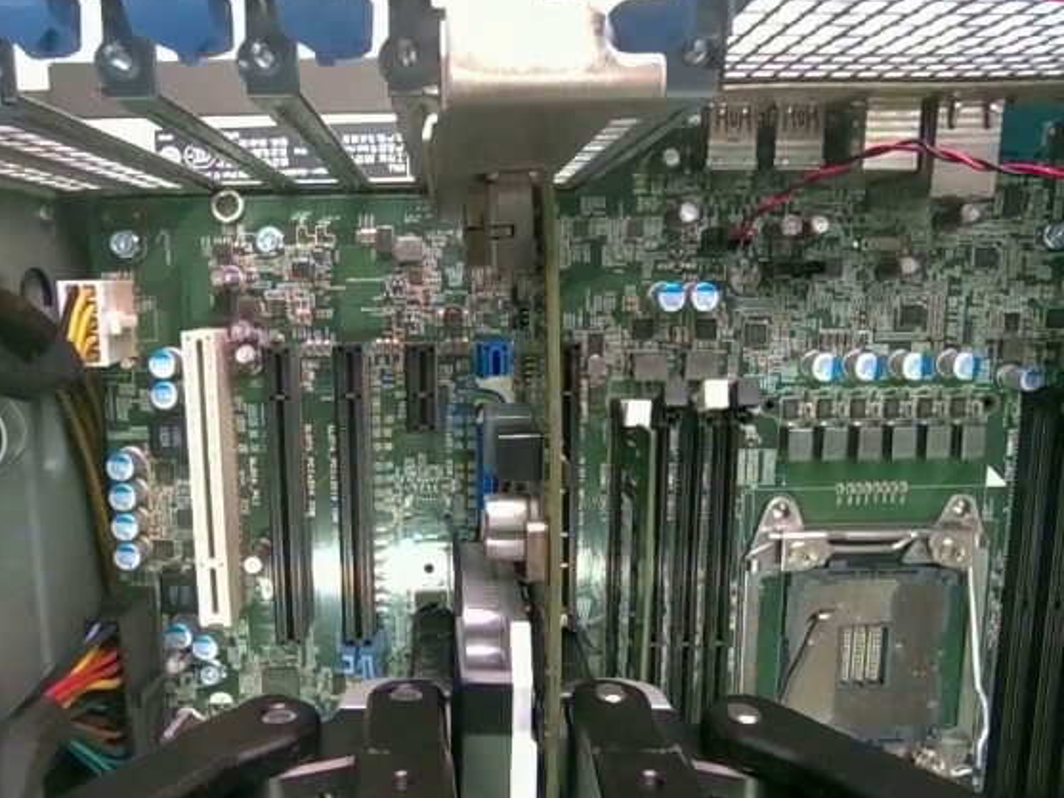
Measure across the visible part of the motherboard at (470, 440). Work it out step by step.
Real size ≈ 27.4 cm
Edge pixels: (108, 414), (1015, 479)
Size in pixels = √((1015 − 108)² + (479 − 414)²) = 909 px
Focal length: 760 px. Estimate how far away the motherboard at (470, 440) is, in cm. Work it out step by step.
Distance from the camera = focal length × real size / size in pixels = 760 × 27.4 / 909 = 22.9 cm
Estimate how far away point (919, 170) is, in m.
0.19
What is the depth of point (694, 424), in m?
0.22
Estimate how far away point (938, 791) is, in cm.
8.2
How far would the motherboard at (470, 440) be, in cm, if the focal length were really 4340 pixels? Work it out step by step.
Distance from the camera = focal length × real size / size in pixels = 4340 × 27.4 / 909 = 130.8 cm
